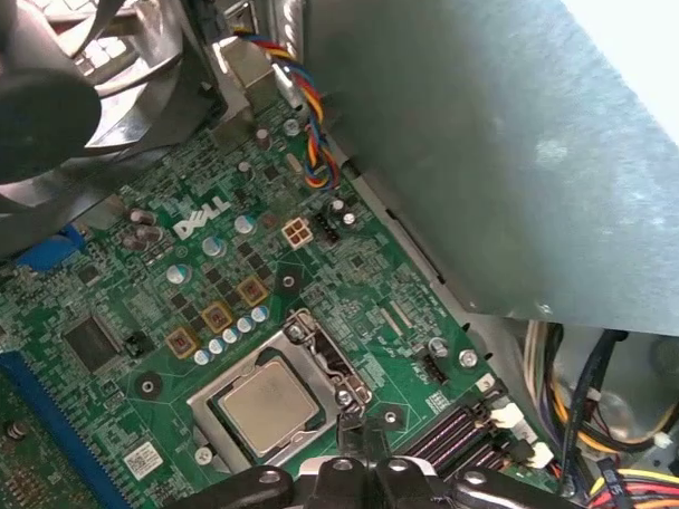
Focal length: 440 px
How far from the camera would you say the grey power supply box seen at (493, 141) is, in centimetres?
Approximately 10.2 cm.
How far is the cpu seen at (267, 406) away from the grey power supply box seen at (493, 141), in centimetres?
Approximately 13.7 cm.
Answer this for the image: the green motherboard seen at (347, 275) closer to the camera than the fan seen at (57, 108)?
No.
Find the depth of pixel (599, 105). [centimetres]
Approximately 7.0 cm.
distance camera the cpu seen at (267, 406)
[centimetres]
Approximately 18.3 cm.
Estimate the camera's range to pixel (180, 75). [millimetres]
Approximately 124 mm.
